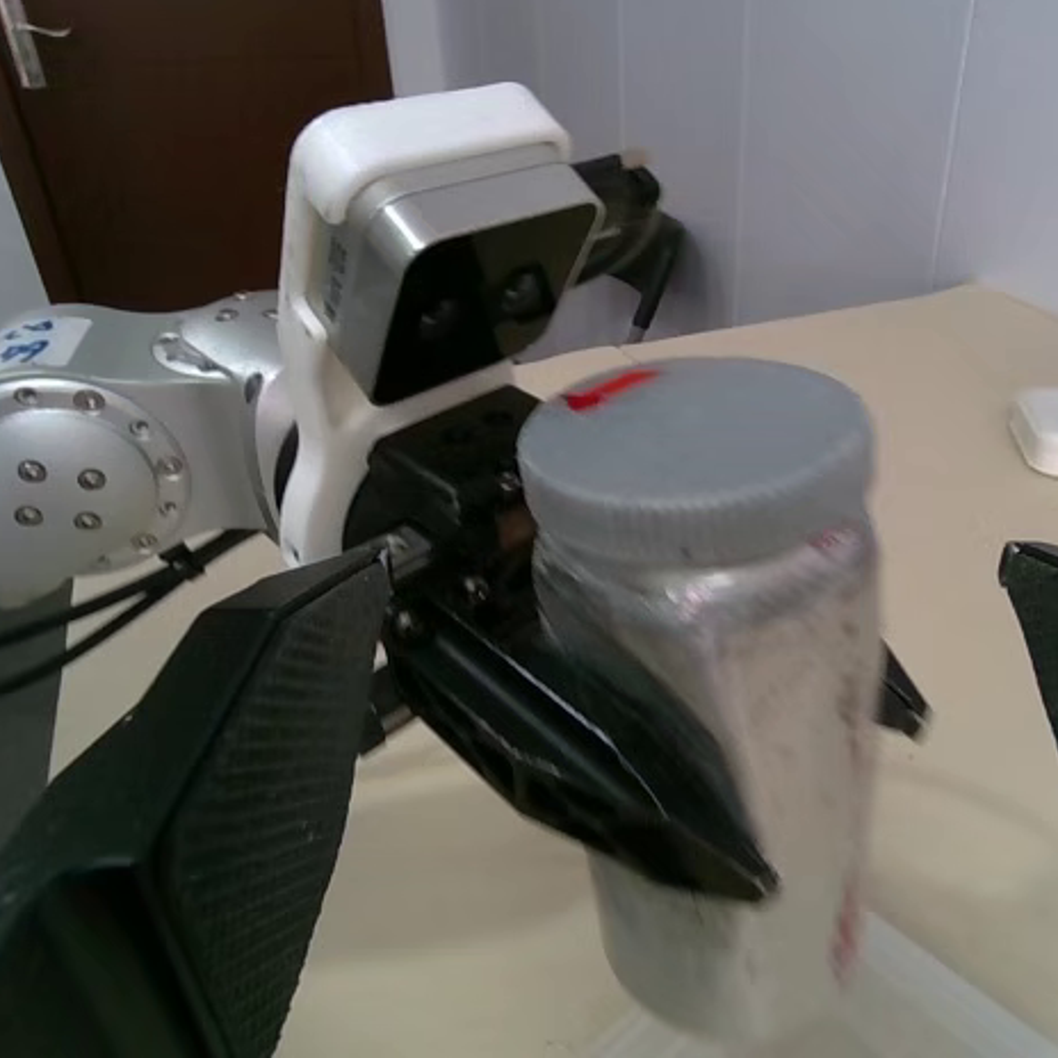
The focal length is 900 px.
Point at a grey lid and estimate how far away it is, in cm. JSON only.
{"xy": [682, 459], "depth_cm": 11.7}
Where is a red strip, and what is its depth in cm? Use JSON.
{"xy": [598, 395], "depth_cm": 14.2}
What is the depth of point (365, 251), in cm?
13.8
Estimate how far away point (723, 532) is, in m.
0.110
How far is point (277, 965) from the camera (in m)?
0.070
